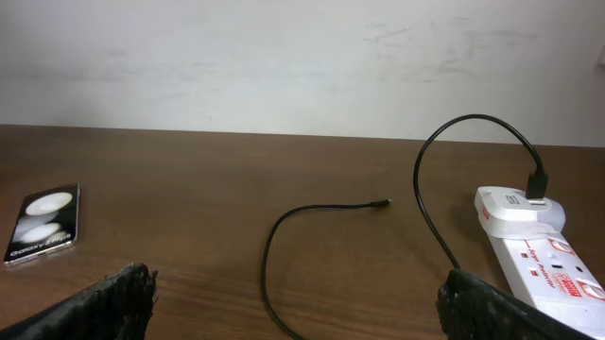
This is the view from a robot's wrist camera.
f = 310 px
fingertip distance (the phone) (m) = 0.44
